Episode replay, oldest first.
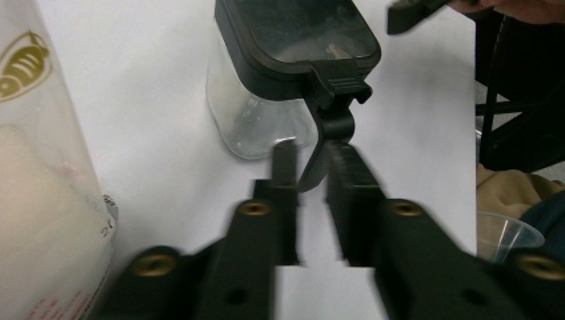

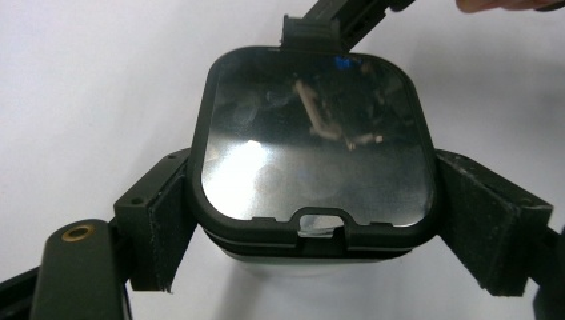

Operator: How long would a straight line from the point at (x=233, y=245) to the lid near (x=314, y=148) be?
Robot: approximately 3.3 cm
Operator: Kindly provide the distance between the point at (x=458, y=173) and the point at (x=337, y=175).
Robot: approximately 3.4 cm
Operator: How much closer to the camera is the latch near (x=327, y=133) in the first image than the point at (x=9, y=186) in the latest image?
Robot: 5.9 cm
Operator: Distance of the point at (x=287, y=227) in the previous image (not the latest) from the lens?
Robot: approximately 7.9 cm
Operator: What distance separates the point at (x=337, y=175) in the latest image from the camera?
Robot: approximately 7.8 cm
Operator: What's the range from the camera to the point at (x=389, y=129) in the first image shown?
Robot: approximately 24.8 cm
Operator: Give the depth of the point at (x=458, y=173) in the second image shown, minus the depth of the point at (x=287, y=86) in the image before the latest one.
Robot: -4.3 cm
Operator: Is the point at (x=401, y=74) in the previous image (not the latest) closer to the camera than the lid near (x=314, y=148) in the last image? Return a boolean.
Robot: false
